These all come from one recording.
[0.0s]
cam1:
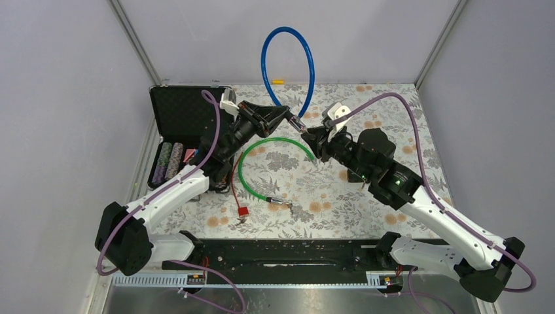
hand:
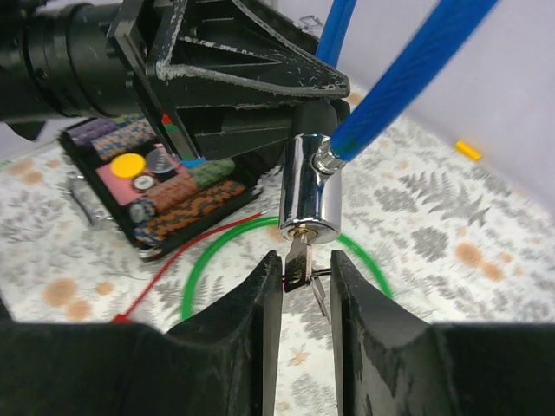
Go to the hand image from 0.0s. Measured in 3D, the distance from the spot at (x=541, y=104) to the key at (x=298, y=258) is 58 cm.
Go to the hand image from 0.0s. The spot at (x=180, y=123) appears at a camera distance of 18 cm.
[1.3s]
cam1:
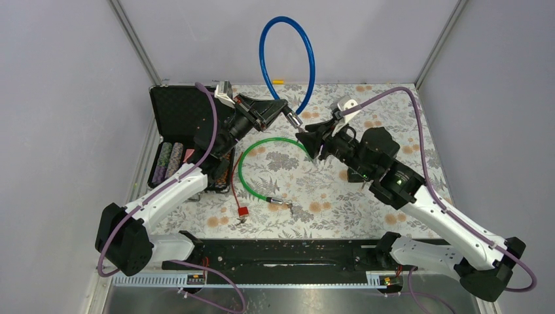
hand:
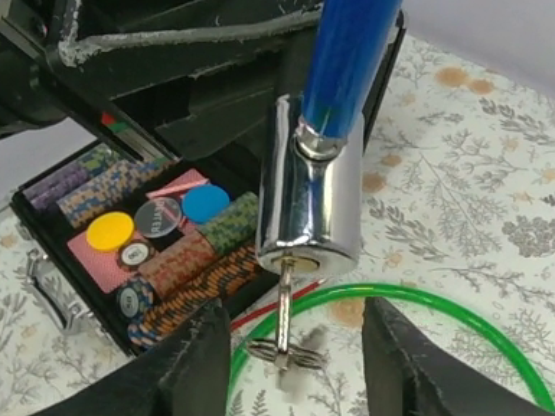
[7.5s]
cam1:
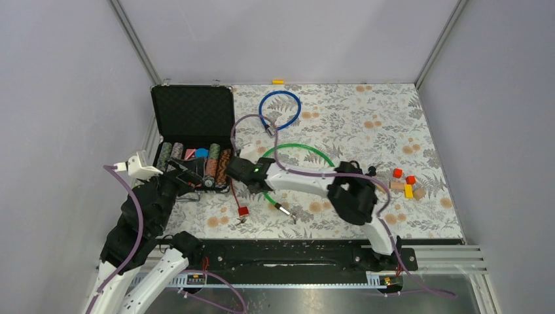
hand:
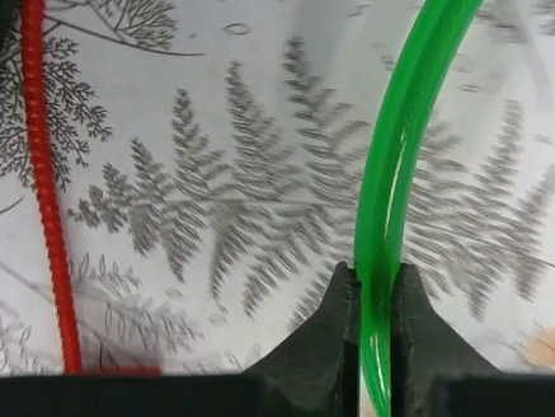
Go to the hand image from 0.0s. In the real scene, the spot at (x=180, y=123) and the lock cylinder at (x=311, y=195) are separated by 8 cm, point to point.
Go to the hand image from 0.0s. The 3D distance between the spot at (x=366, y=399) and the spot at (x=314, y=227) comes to 7 cm.
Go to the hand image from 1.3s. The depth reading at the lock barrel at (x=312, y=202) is 14 cm.
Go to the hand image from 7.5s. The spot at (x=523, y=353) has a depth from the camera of 19 cm.
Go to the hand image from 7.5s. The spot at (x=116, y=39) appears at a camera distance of 17 cm.
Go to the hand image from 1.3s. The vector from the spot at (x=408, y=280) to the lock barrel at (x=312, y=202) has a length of 47 cm.
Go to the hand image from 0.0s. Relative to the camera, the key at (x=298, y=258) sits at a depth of 14 cm.
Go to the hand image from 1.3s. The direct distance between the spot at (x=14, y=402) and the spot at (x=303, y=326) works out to 27 cm.
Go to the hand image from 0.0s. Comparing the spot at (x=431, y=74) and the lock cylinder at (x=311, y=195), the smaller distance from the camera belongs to the spot at (x=431, y=74).
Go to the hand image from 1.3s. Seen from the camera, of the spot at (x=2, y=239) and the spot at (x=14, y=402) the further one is the spot at (x=2, y=239).
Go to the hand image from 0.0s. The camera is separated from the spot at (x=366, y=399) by 7 cm.
